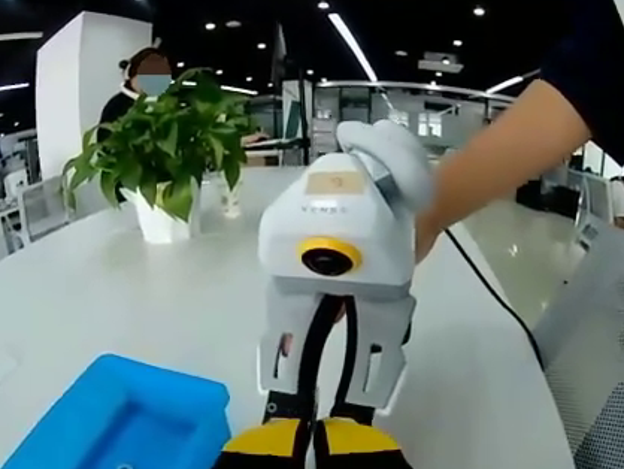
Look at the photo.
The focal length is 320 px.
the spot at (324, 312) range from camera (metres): 0.174
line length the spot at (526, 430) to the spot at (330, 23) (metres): 4.710
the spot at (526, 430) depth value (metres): 0.170
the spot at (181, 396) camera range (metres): 0.189
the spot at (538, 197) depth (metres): 4.197
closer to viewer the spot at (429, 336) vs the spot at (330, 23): spot at (429, 336)
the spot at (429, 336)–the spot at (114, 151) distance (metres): 0.563
